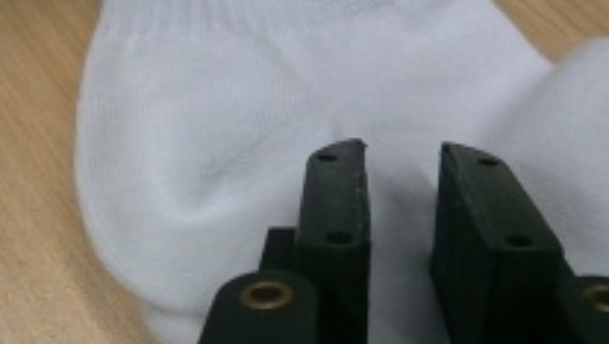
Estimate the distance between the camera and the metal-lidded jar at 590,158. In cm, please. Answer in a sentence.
I can't tell, because I don't see any metal-lidded jar.
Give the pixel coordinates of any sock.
213,145
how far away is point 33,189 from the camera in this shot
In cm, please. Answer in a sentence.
Along the camera's viewing axis, point 33,189 is 12.7 centimeters out.
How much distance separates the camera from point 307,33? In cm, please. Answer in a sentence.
The depth of point 307,33 is 13.8 centimeters.
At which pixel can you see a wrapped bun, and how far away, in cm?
This image doesn't seem to have a wrapped bun in it.
